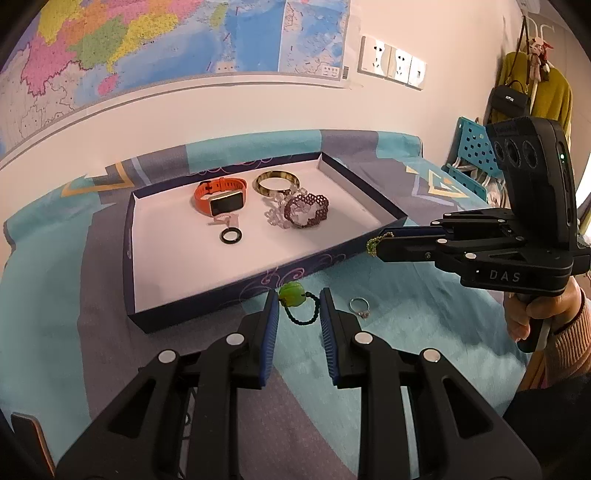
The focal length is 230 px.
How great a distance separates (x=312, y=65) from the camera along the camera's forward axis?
324 millimetres

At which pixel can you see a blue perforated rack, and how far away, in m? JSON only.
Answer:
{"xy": [477, 148], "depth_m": 0.616}

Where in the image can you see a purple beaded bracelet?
(308, 211)

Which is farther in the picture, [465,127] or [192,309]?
[465,127]

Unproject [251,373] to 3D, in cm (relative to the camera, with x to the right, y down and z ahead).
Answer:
(-1.5, 4.6, 6.6)

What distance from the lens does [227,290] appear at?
0.525 feet

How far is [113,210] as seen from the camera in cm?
24.1

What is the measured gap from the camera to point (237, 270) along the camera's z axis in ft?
0.666

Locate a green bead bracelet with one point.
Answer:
(290, 294)

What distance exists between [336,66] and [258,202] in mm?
316

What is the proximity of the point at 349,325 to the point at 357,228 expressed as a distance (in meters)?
0.194

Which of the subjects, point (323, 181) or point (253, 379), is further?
point (323, 181)

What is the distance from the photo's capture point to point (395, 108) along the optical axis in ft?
1.552

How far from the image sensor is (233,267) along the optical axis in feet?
0.674

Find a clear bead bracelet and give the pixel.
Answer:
(275,216)

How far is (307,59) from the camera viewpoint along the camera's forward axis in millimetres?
310

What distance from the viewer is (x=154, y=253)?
202 mm

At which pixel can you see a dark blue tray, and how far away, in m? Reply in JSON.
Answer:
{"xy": [259, 284], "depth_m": 0.176}

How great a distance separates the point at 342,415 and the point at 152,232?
10.15 inches

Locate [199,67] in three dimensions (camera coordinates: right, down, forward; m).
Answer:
(-0.147, -0.255, 0.244)

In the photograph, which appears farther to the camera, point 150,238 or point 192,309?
point 150,238

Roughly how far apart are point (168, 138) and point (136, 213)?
14.1 cm

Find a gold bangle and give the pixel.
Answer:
(277, 181)
